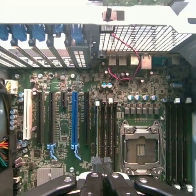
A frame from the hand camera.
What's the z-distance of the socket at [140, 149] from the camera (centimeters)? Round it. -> 28 centimeters
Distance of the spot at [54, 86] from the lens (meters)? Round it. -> 0.29 meters
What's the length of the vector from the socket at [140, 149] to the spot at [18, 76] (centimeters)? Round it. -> 25 centimeters
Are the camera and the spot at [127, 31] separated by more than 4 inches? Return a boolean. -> True
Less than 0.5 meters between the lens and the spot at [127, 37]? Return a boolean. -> True
